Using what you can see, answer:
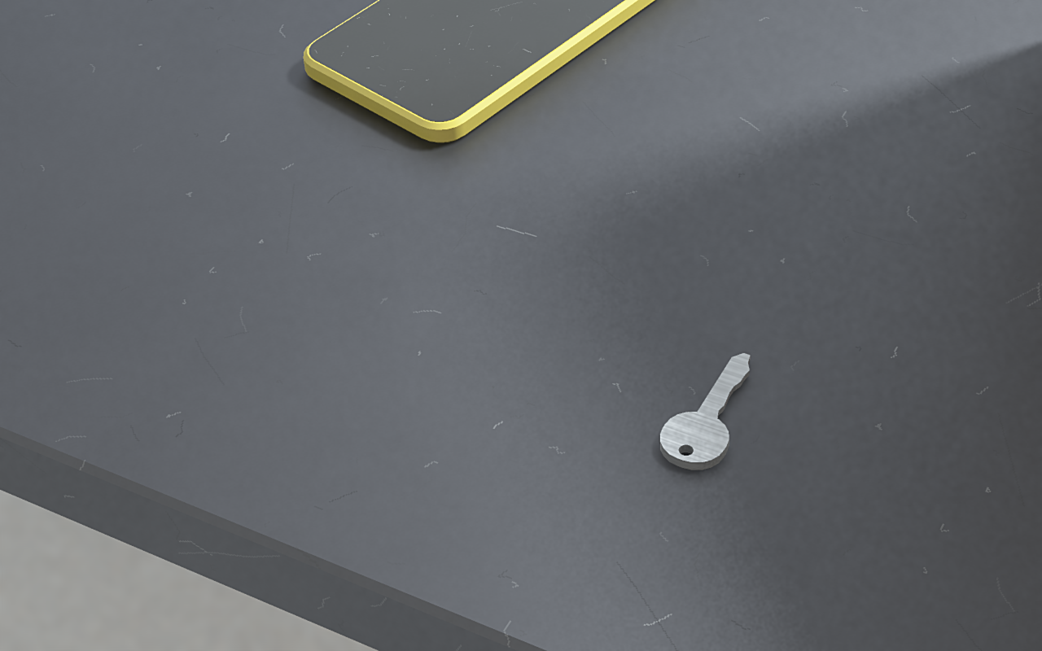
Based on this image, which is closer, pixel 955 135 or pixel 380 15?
pixel 955 135

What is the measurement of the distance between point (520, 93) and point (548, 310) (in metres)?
0.103

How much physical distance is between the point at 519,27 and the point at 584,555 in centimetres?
22.4

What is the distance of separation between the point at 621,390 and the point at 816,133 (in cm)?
13.1

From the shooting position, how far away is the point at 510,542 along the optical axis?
49.2 centimetres

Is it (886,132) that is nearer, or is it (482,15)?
(886,132)

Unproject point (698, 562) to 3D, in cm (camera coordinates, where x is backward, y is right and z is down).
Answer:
(-48.4, 4.5, 6.1)

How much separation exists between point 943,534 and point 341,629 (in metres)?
0.160

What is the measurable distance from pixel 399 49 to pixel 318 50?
27mm

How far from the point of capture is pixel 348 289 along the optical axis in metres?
0.564

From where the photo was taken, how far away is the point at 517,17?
64.8 centimetres

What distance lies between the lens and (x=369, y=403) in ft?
1.739

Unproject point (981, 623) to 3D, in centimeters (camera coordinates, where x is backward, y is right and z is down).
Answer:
(-46.7, 11.3, 7.3)

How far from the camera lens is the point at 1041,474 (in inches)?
19.72

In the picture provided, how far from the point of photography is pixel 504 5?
2.144 feet

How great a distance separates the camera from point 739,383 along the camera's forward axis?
1.728 feet

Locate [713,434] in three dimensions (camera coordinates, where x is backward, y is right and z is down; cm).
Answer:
(-51.2, 5.2, 2.9)

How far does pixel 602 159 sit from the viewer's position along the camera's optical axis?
0.604 meters

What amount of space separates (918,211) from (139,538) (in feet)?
0.826

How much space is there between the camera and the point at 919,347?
1.762 feet
